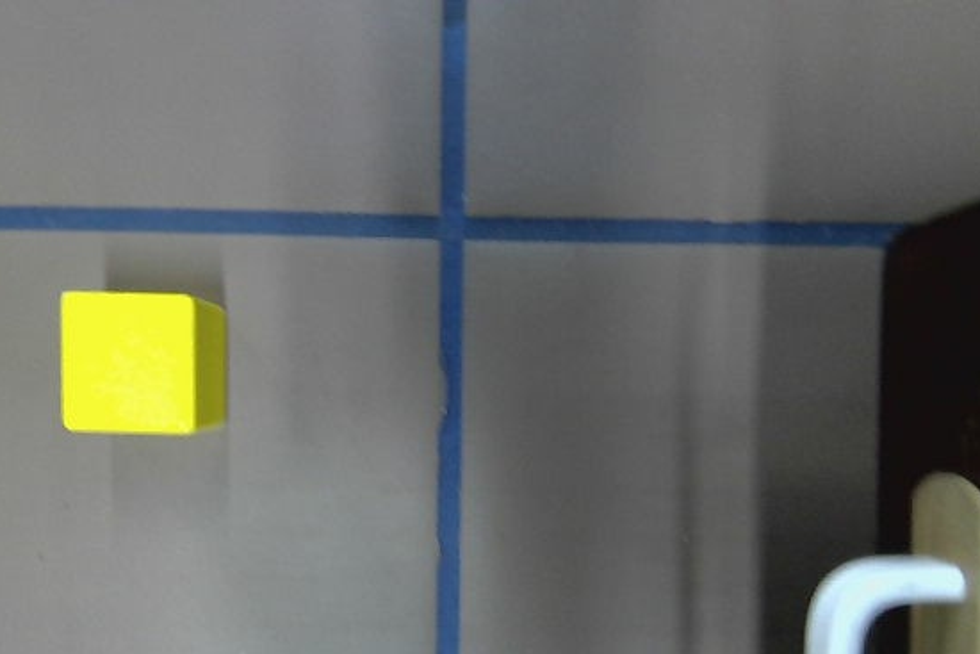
Question: The block at (143, 355) width, in inches? Number only.
Answer: 2.5

